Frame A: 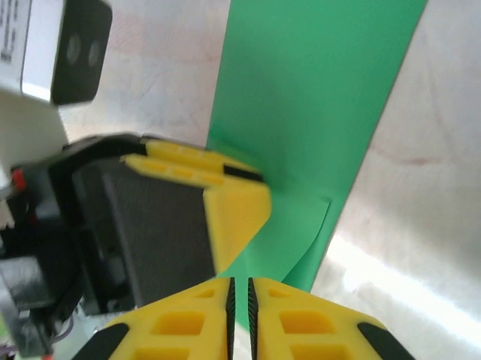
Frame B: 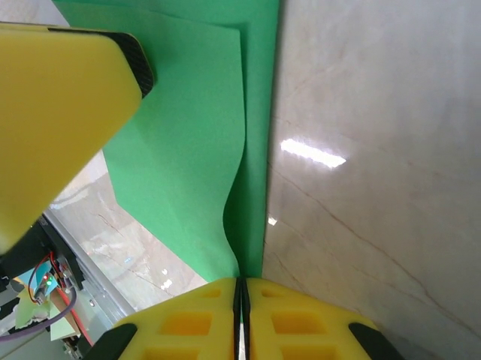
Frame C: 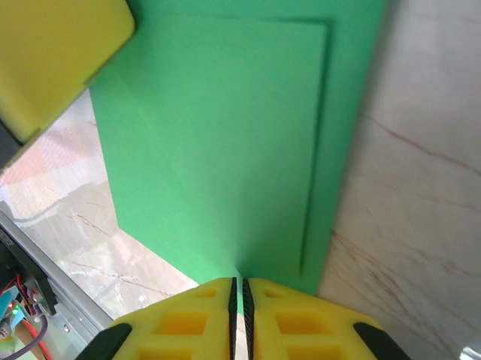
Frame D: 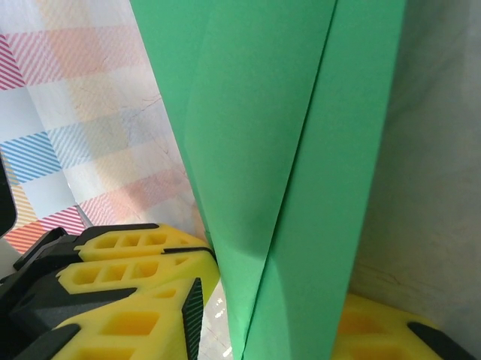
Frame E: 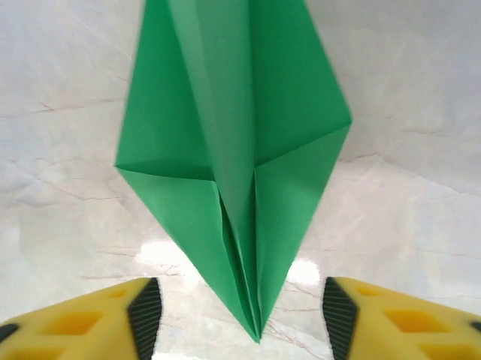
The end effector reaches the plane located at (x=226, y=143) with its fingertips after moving 0.5 cm to the left, 3.7 cm up and 3.4 cm forward.
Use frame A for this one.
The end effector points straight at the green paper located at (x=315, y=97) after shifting 3.3 cm to the right and 4.8 cm up.
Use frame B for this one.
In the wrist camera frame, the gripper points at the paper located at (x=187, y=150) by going up.
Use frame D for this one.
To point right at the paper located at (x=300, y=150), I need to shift 1.2 cm to the right and 5.1 cm up.
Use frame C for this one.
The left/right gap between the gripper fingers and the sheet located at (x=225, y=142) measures 0.4 cm to the left.
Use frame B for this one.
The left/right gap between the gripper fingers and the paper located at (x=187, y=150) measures 1.6 cm to the left.
